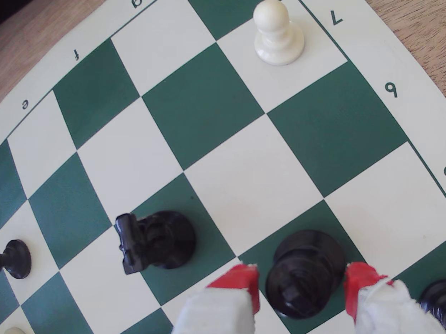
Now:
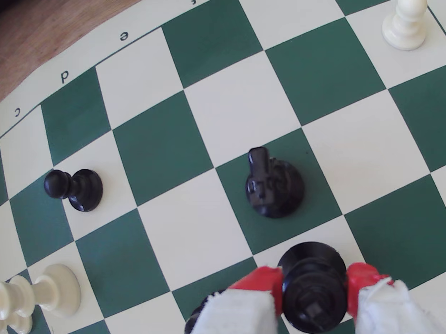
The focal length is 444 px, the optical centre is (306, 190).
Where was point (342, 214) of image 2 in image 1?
[236, 257]
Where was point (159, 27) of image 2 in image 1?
[51, 90]
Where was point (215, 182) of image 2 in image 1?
[116, 239]
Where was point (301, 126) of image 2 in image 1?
[182, 171]
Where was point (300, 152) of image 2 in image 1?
[185, 198]
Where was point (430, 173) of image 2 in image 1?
[324, 198]
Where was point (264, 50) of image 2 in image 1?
[141, 96]
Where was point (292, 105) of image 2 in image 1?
[172, 150]
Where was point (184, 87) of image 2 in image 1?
[77, 149]
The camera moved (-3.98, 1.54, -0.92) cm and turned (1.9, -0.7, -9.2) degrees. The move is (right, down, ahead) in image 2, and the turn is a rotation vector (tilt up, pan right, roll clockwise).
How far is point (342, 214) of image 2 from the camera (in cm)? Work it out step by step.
Same point in image 1: (236, 257)
Lens distortion: small
Without the rotation = (236, 257) rotated by (-1.9, 0.7, 9.2) degrees = (230, 260)
Shift in x = 230 − 342 = -112 px
Pixels from centre = 230 − 306 = -76 px
Depth = (focal length × move right − pixels from centre × move ahead) ÷ shift = (444 × (-3.98) − (-76) × (-0.92)) ÷ (-112) = (-1767.12 − 69.92) ÷ (-112) = -1837.04 ÷ (-112) = 16.4 cm
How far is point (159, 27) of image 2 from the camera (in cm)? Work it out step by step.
Same point in image 1: (51, 90)
Lens distortion: too large to triangulate
Depth by eye ≈ 17.6 cm
